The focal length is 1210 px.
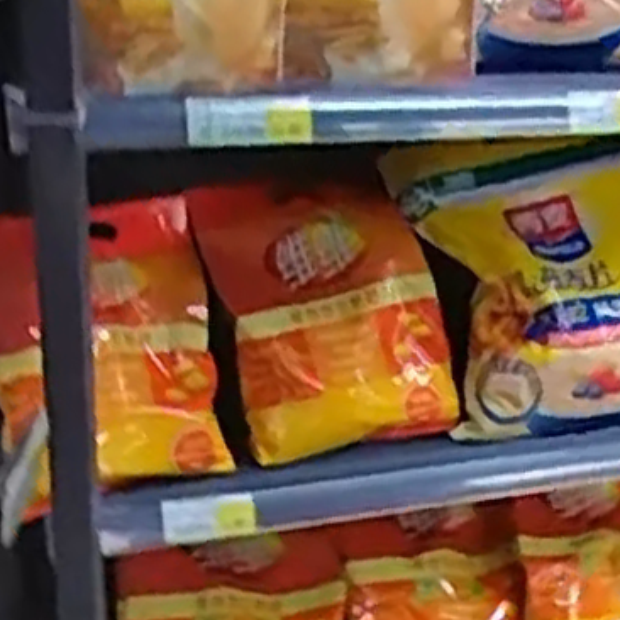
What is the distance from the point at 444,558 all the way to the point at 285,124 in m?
0.57

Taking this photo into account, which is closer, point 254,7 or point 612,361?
point 254,7

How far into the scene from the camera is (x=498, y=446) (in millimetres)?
1204

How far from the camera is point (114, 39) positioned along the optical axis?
3.032 feet

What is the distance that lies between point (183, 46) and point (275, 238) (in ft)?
0.95

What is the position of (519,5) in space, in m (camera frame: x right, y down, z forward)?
(0.193, -0.280, 1.110)

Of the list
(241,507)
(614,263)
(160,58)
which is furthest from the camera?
(614,263)

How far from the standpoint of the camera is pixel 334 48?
1.03 m

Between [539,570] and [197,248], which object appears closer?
[197,248]

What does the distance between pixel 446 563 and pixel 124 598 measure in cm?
35.6

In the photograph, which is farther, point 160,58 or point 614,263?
point 614,263

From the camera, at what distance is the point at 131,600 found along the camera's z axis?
1.22 meters

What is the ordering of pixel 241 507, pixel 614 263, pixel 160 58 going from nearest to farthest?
pixel 160 58 → pixel 241 507 → pixel 614 263

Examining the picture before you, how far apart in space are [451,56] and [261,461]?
41.7 centimetres

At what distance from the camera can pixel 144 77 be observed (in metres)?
0.92

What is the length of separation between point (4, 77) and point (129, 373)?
1.001 ft

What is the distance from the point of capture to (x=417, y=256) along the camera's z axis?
123.3 cm

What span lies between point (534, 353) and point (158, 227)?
1.260 feet

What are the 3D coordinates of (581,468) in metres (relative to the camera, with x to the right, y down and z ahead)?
(0.281, 0.164, 1.239)

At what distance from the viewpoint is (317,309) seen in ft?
3.86

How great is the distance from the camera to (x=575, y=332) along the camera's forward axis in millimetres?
1188

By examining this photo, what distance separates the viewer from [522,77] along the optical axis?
1098 millimetres

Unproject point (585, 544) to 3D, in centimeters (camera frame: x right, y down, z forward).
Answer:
(31.7, 27.0, 137.9)
